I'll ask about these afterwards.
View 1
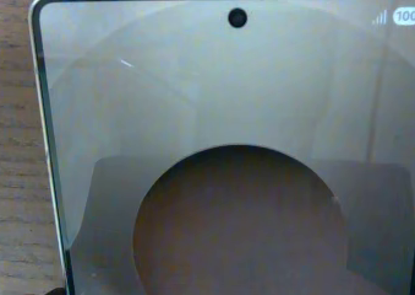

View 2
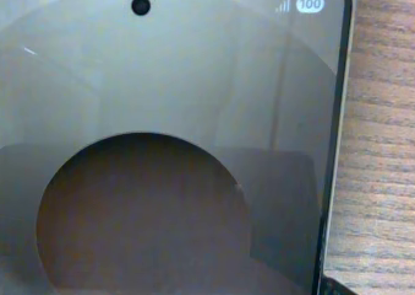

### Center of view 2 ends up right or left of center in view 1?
Right

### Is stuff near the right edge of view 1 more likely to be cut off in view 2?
No

